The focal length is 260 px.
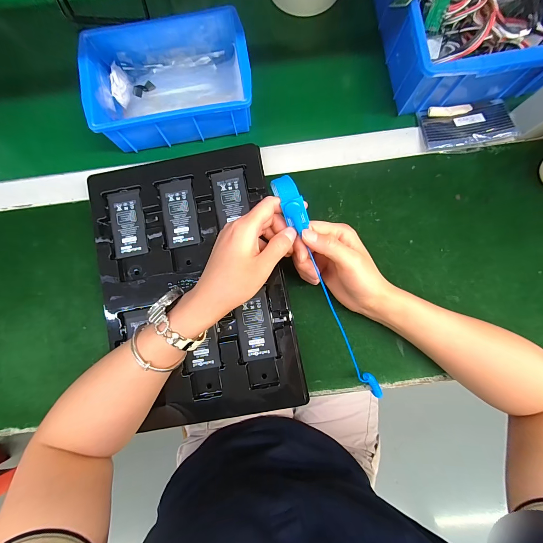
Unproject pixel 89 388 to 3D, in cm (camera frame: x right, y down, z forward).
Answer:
(-18.5, 11.8, 26.6)

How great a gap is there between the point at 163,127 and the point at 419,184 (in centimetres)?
34.8

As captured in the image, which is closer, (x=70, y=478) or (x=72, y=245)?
(x=70, y=478)

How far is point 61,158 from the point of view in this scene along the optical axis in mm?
539

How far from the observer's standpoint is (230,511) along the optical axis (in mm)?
254

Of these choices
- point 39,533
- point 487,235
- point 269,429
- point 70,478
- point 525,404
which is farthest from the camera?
point 269,429

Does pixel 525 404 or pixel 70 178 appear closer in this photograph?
pixel 525 404

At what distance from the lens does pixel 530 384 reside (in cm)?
27.3

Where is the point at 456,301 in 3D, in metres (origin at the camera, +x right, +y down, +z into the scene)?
(0.242, 0.040, 0.343)

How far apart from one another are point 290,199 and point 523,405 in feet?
1.070

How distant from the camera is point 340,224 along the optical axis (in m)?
0.286

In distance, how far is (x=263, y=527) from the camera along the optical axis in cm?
23.5

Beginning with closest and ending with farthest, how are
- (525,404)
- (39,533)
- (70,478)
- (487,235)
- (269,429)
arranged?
1. (39,533)
2. (70,478)
3. (525,404)
4. (487,235)
5. (269,429)

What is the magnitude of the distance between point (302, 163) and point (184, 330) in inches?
10.56

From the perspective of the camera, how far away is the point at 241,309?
0.325 m

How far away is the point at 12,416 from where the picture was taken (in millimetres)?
340

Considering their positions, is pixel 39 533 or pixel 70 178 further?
pixel 70 178

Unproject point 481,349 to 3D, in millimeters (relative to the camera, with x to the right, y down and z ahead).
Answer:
(226, 84, 283)

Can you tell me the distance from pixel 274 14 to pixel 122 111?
0.902ft

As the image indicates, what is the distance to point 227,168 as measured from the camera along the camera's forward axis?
0.342 m

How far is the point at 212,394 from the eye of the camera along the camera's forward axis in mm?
320

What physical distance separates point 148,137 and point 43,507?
0.395 metres

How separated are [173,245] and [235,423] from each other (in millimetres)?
326
